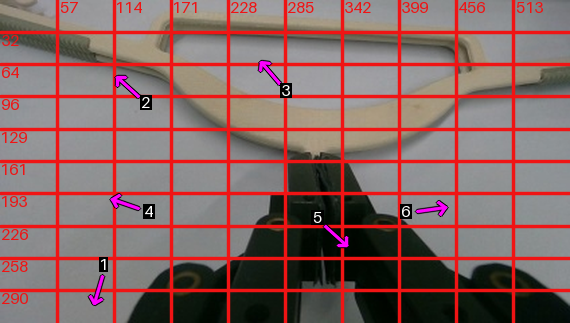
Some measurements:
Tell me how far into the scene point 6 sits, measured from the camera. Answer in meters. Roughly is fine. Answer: It's about 0.11 metres away.
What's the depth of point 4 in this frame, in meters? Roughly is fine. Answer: Approximately 0.11 metres.
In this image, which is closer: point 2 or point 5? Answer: I'd say point 5.
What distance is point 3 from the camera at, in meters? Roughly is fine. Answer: Approximately 0.14 metres.
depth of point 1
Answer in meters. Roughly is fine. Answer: It's about 0.09 metres away.
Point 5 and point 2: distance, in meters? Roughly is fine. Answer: roughly 0.12 metres
